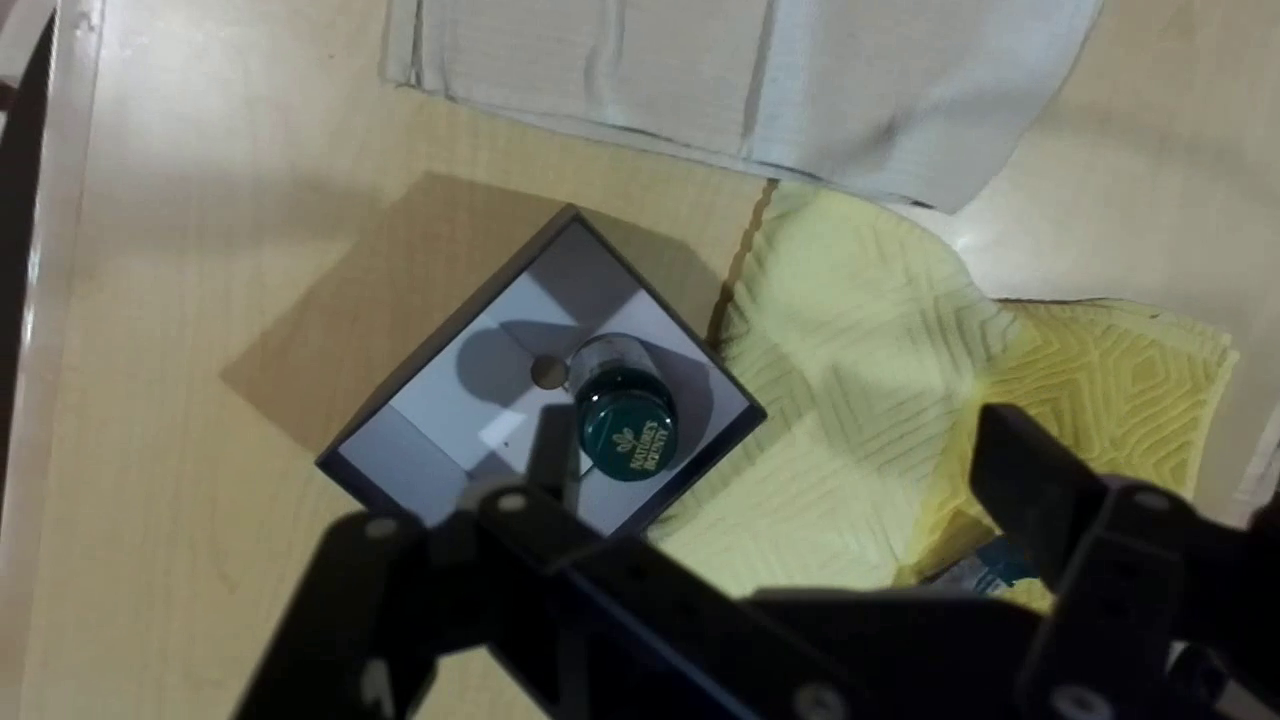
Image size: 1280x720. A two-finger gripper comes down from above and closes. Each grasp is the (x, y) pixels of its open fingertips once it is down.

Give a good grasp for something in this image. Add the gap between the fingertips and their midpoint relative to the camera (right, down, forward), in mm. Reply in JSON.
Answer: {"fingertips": [[553, 380], [697, 491]], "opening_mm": 90, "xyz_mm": [-8, 36, 348]}

